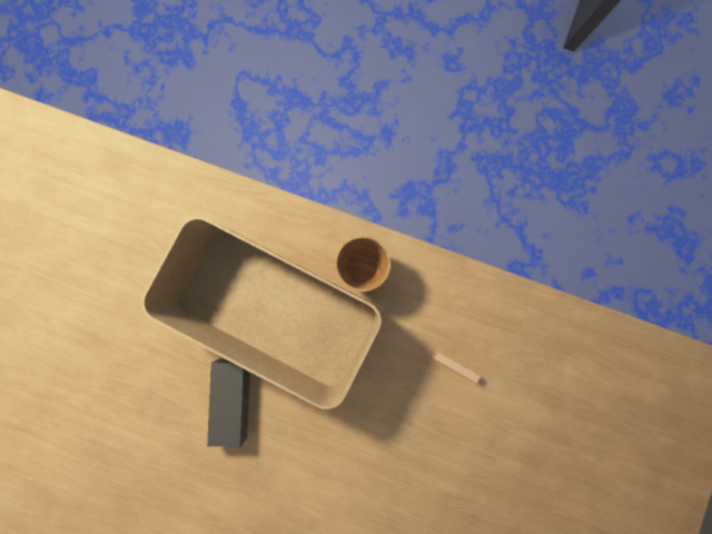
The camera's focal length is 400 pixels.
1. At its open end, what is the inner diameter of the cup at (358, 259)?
approx. 6 cm
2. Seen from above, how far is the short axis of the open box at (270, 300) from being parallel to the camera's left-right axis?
approx. 60°
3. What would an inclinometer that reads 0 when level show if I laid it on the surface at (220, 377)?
approx. 0°
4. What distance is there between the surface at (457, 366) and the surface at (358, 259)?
approx. 20 cm
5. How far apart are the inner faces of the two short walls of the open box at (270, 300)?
approx. 26 cm
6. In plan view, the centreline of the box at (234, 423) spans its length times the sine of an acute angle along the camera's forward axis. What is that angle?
approx. 89°
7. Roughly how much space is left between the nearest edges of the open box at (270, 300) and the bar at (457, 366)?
approx. 9 cm
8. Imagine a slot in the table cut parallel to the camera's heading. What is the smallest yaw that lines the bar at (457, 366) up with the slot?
approx. 57°
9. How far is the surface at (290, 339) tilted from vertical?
approx. 90°
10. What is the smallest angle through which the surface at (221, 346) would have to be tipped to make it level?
approx. 90°
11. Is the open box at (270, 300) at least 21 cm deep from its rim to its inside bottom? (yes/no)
no
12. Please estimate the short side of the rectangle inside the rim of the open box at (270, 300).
approx. 13 cm
